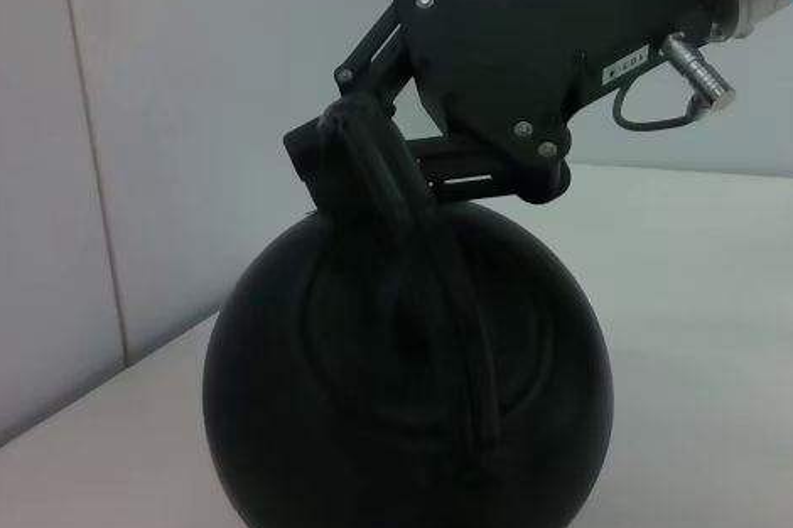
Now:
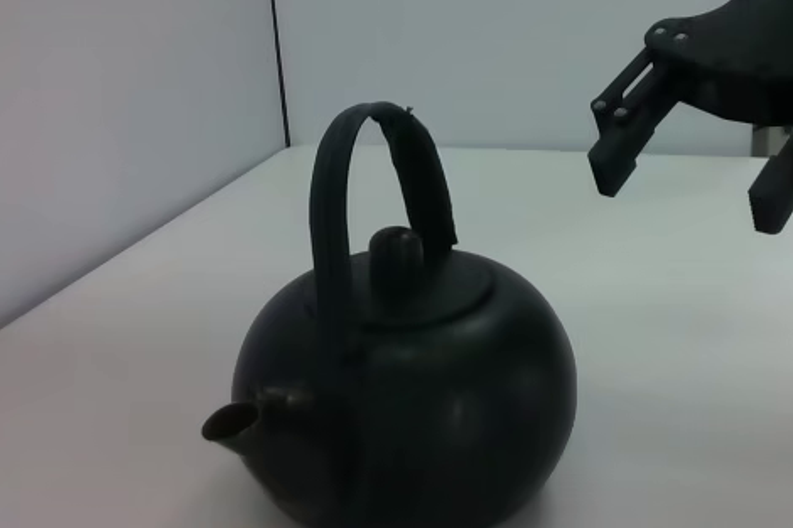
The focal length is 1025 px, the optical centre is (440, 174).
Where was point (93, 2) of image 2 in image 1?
[282, 10]
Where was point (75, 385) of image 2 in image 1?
hidden
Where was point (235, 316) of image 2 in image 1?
hidden
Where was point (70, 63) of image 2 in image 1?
[258, 70]
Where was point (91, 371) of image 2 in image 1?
hidden
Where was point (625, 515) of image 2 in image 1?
out of view
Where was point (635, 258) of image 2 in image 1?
out of view
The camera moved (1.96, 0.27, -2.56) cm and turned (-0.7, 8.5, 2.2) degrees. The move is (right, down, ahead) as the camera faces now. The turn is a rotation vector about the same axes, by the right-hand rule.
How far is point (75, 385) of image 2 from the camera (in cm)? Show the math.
In image 1: hidden, so can't triangulate
Depth by eye ≈ 52.3 cm
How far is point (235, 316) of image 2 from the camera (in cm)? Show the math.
In image 1: hidden, so can't triangulate
Depth by eye ≈ 58.7 cm
